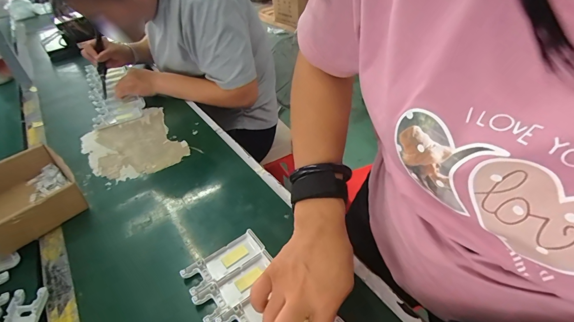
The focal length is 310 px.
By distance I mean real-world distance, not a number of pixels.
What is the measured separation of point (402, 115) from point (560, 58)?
0.080m

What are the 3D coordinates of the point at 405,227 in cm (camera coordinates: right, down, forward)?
(11.7, 6.6, 32.2)

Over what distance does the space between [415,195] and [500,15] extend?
146 millimetres

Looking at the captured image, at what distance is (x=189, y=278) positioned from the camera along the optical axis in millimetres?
395

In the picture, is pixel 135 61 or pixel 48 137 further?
pixel 135 61

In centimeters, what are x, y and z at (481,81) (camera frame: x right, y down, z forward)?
(10.9, -4.5, 18.2)

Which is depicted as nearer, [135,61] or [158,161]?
[158,161]

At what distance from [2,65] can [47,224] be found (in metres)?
0.814

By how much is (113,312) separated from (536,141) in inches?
17.28

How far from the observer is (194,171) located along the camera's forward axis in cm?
55.2

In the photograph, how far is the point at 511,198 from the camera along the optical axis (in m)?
0.182

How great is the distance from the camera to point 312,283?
0.302m

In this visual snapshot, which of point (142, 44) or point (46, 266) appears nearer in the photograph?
point (46, 266)

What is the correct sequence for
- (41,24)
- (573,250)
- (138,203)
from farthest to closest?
1. (41,24)
2. (138,203)
3. (573,250)

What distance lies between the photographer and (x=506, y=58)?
0.173m

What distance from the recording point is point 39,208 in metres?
0.433

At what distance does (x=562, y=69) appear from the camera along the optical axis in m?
0.159

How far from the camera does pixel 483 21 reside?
0.175 meters

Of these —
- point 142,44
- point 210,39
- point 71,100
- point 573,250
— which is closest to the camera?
point 573,250

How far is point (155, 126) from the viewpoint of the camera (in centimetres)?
67.7

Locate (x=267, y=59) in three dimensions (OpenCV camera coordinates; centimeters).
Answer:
(-5.4, -27.4, 83.9)

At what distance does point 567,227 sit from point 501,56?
0.304 ft

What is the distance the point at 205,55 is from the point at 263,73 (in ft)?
0.666
